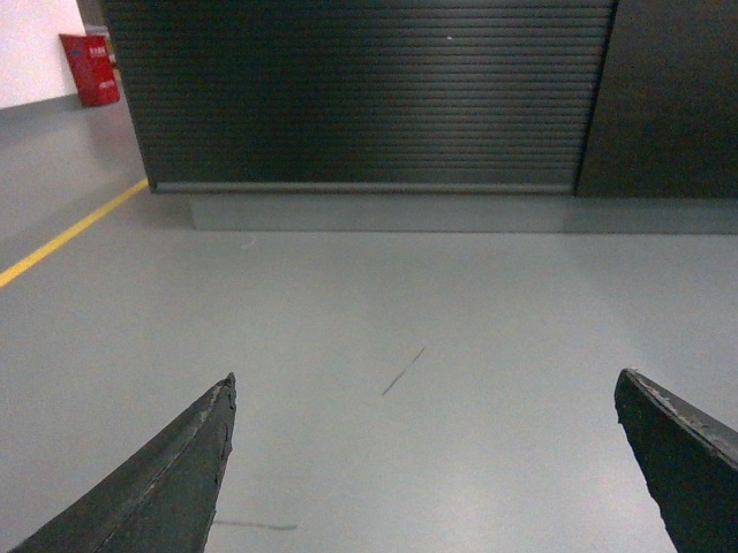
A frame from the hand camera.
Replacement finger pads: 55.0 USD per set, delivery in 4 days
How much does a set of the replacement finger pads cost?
55.0 USD
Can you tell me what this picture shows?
Two dark gripper fingers reach over a bare, smooth grey floor with a few dark marks, facing a black slatted panel, with a yellow line and a red object off to the left.
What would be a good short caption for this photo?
Open gripper above an empty grey floor
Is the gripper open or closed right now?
It's open.
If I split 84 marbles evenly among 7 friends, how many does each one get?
Each friend gets 12 marbles.
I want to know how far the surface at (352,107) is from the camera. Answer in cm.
Around 123 centimetres
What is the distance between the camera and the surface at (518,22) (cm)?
Around 113 centimetres
